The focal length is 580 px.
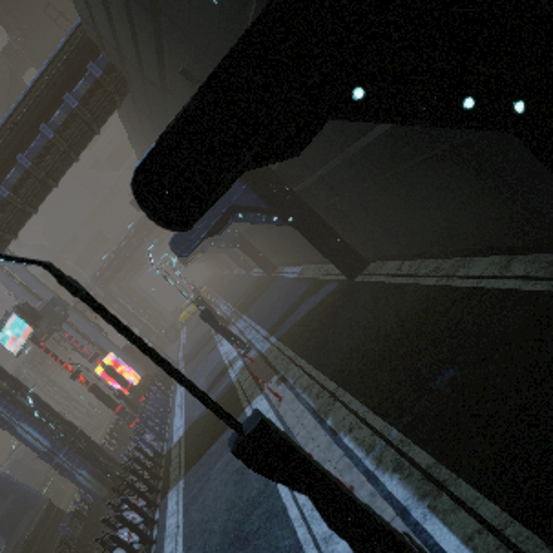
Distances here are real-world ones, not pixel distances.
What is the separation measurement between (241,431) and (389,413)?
15.0 ft

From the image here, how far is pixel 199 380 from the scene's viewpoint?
92.7 ft

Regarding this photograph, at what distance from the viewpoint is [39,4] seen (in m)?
42.7

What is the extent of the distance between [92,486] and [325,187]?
48.6 ft

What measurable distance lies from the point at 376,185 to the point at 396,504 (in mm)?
7656

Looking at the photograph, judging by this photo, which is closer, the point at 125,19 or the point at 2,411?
the point at 125,19

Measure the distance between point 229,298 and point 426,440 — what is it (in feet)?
130

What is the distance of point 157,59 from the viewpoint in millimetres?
17431

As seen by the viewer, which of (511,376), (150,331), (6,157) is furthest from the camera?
(150,331)

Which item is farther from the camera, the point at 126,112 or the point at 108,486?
the point at 126,112

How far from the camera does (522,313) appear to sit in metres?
8.93

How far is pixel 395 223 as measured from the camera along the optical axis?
14557mm

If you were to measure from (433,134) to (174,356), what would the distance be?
42554 mm

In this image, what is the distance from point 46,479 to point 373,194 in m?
34.9

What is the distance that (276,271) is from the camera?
116ft

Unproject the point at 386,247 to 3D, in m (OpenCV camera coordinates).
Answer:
(2.85, -0.60, 16.70)

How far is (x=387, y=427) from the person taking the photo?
926 cm

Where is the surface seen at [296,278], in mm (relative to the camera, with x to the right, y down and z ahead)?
(822, 299, 27490)

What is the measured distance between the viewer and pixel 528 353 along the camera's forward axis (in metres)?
7.98

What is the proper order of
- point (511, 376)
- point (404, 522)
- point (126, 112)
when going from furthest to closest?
point (126, 112) > point (511, 376) > point (404, 522)

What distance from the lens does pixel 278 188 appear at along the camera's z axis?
17.9m

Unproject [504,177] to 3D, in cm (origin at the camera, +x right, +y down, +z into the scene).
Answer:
(324, -129, 948)

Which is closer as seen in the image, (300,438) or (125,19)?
(300,438)
